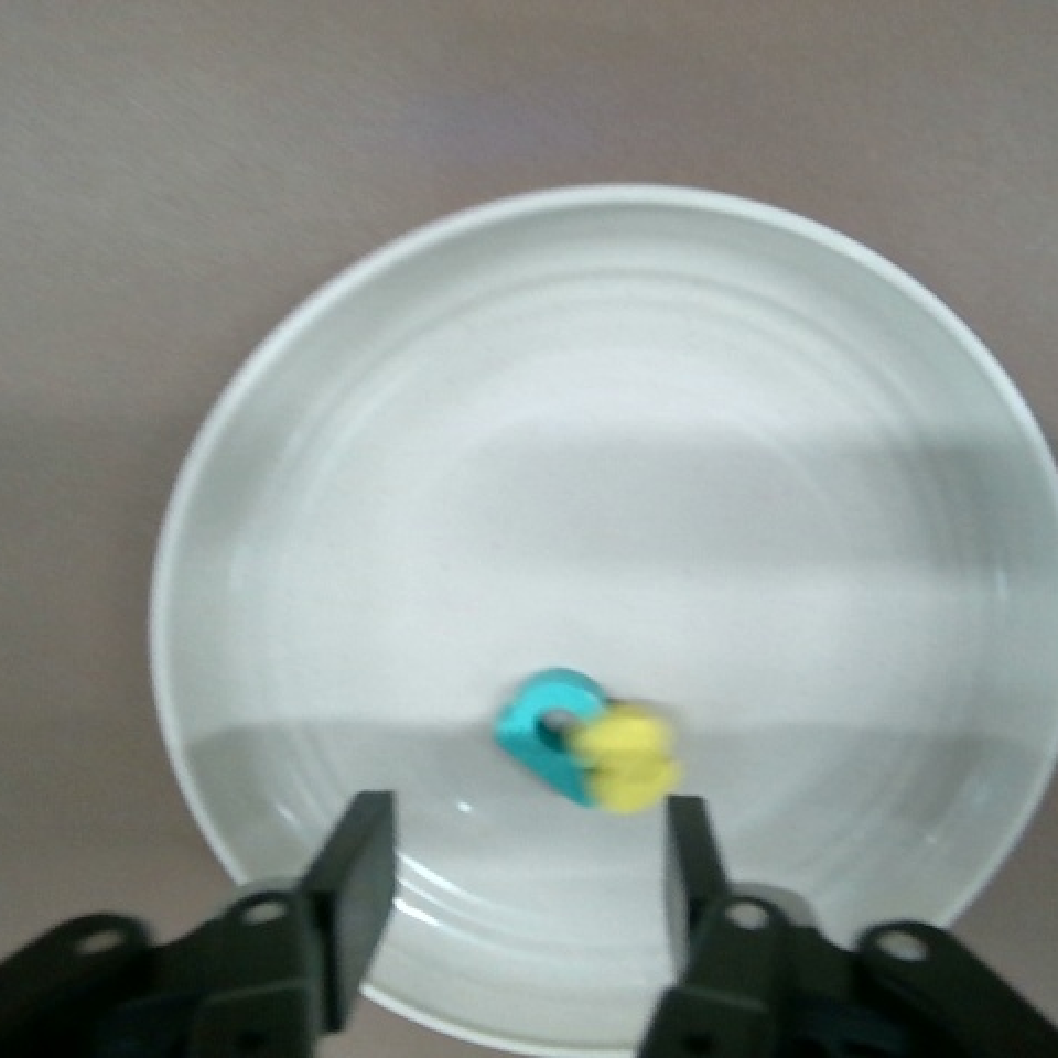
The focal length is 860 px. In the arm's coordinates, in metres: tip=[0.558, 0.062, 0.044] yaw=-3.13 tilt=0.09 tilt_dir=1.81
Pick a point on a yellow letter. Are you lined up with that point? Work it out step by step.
Yellow letter: pixel (633, 759)
Going straight down, the gripper lands at: (538, 754)
Error right in the image ≈ 0.022 m
Error up in the image ≈ 0.000 m
Image right, in the arm's axes = (cos(yaw), sin(yaw)) = (cos(-3.13), sin(-3.13)) = (-1.000, -0.012)
Image up, in the arm's axes = (-sin(yaw), cos(yaw)) = (0.012, -1.000)
Move = error right × image right + error up × image up = 0.022 × (-1.000, -0.012) + 0.000 × (0.012, -1.000) = (-0.022, 0.000) m
Target = tip + move = (0.558, 0.062) + (-0.022, 0.000) = (0.536, 0.062) m
Length of the move = √((-0.022)² + 0.000²) = 0.022 m
Lined up (within 0.02 m)? 0.022 ≥ 0.02, so no
